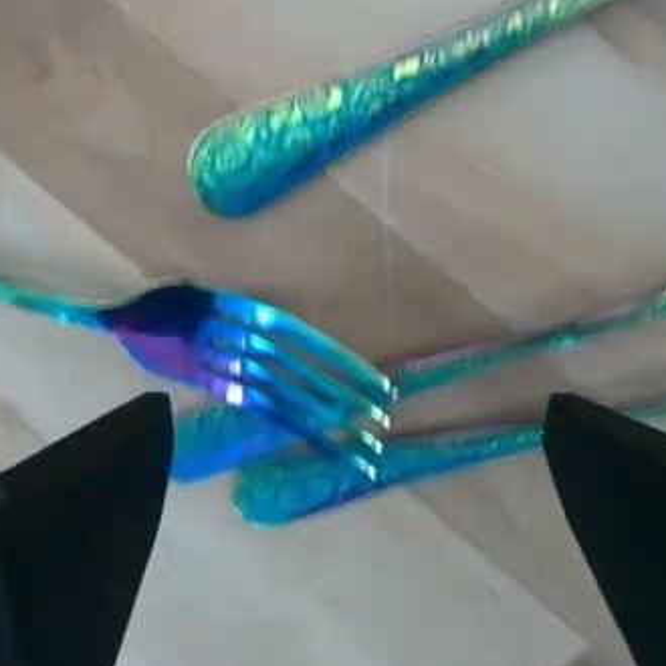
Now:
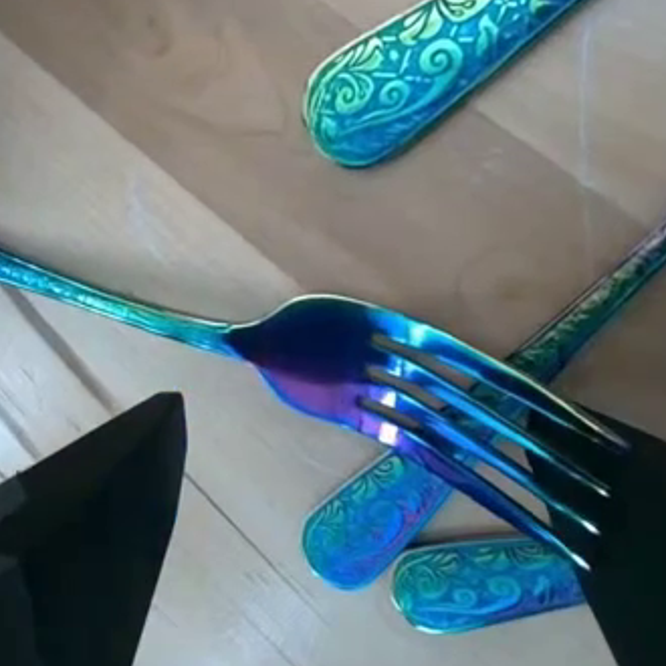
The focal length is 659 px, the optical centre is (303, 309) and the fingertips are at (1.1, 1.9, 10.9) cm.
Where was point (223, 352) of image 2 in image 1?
[90, 327]
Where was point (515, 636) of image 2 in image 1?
[330, 531]
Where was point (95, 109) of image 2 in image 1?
out of view
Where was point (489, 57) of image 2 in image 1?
[334, 146]
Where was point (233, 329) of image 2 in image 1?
[100, 310]
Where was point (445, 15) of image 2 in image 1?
[304, 110]
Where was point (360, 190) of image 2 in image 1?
[226, 229]
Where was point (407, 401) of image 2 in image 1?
[252, 367]
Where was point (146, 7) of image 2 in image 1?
[27, 38]
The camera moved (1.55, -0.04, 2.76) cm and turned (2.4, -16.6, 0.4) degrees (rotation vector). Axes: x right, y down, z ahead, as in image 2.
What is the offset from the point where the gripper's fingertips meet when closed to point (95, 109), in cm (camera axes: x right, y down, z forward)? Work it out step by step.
Same point in image 1: out of view, so can't triangulate
Depth ≈ 13.6 cm
Right of the camera = (x - centre x) * depth / focal length = (95 - 303) * 13.6 / 659 = -4.3 cm
Down from the camera = (y - centre y) * depth / focal length = (109 - 309) * 13.6 / 659 = -4.1 cm
From the fingertips = (right, down, depth) - fingertips = (-4.3, -4.1, 13.6) - (1.1, 1.9, 10.9) = (-5.4, -6.0, 2.7) cm
Between the fingers? no
